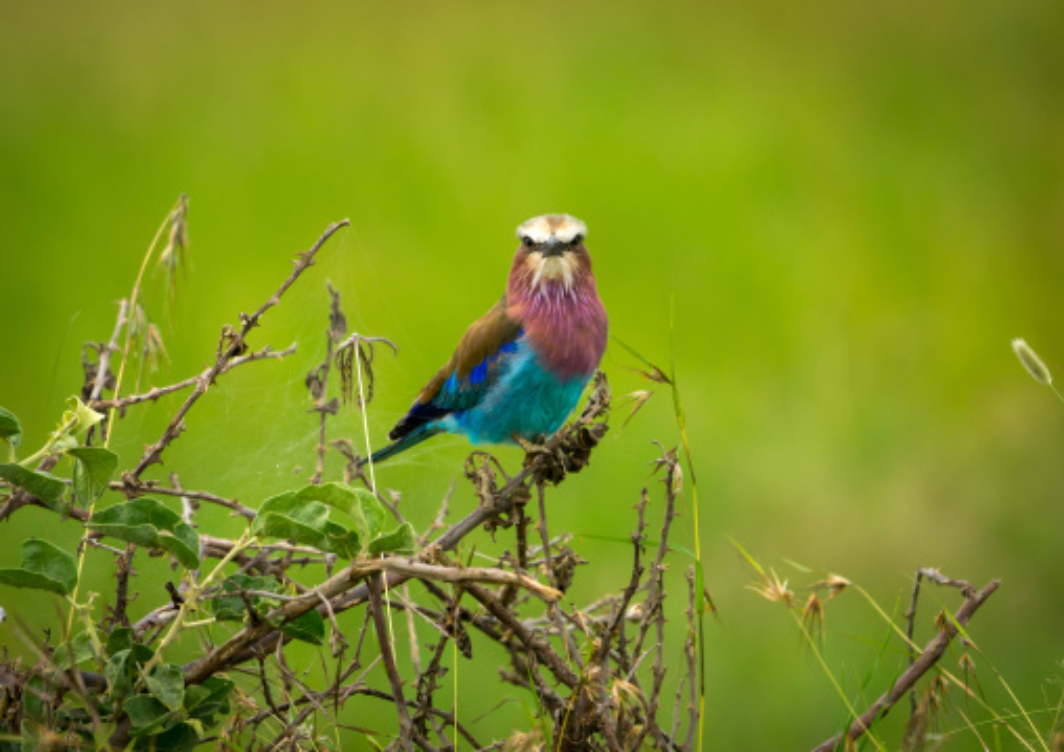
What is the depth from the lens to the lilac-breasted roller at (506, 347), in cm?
976.0
